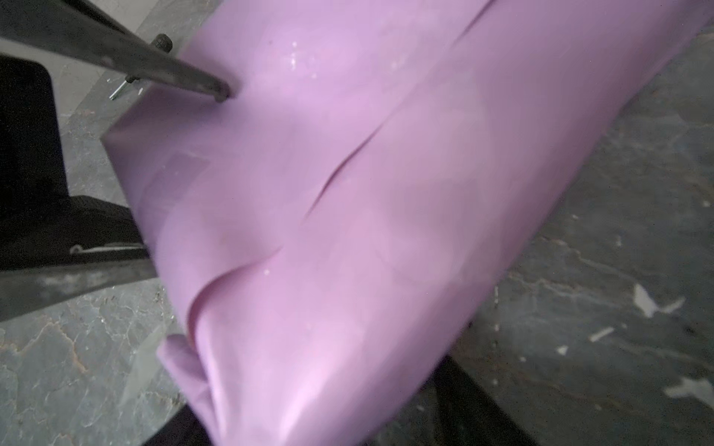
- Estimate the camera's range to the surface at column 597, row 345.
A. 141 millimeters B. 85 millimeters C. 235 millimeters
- B
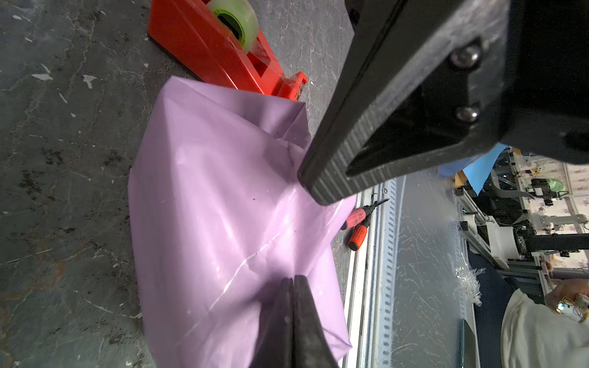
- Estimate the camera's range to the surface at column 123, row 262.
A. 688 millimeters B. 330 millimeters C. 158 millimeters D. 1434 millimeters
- C
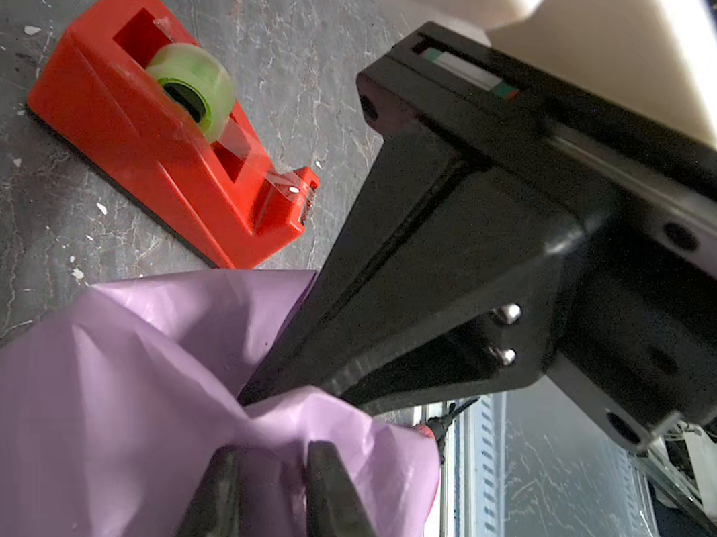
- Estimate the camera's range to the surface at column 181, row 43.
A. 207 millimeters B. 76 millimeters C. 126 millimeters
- A
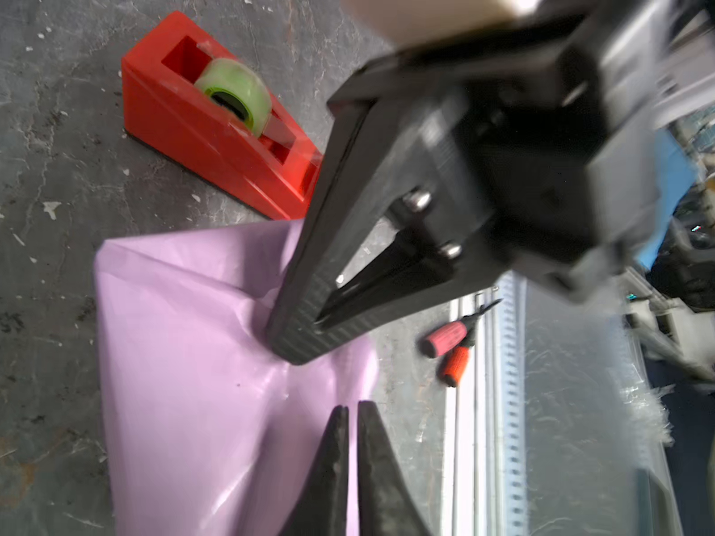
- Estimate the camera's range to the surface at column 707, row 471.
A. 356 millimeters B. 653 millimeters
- B
